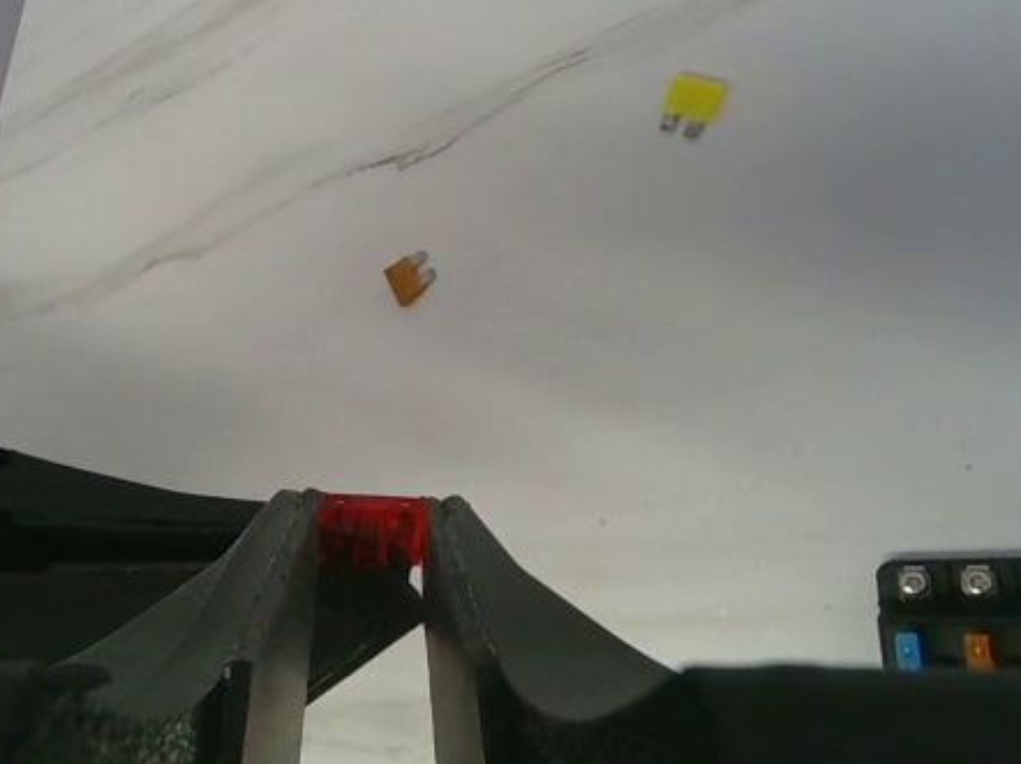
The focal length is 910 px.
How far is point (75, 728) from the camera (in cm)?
3.9
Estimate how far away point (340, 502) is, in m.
0.145
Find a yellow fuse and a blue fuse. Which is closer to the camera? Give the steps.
Yellow fuse: at (696, 98), depth ~ 30.7 cm
Blue fuse: at (906, 642), depth ~ 23.0 cm
Depths: 23.0 < 30.7
Answer: blue fuse
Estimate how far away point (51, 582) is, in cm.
14.9
